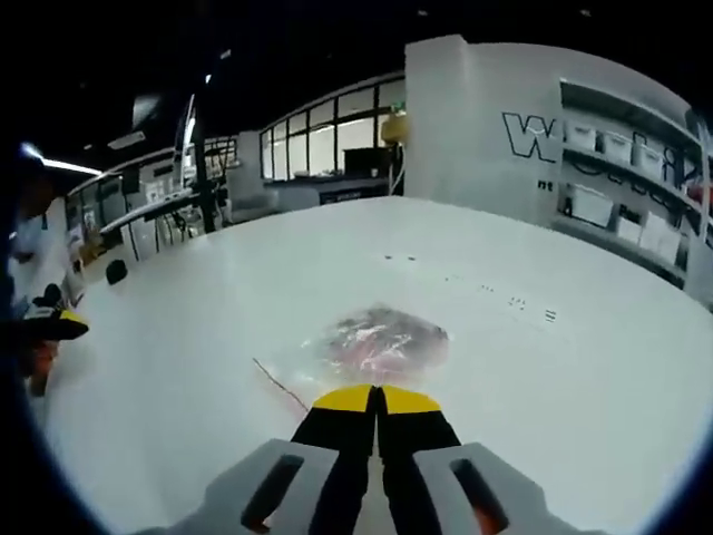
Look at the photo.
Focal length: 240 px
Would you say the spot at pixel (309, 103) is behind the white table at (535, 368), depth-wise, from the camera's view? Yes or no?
yes
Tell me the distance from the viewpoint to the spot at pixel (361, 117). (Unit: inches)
Close to 132 inches.
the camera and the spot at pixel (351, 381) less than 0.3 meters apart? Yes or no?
yes
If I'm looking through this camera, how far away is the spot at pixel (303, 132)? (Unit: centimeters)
About 427 centimeters.
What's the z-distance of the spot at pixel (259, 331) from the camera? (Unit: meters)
0.20 meters.
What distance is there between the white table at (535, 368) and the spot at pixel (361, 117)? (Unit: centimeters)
~427 centimeters
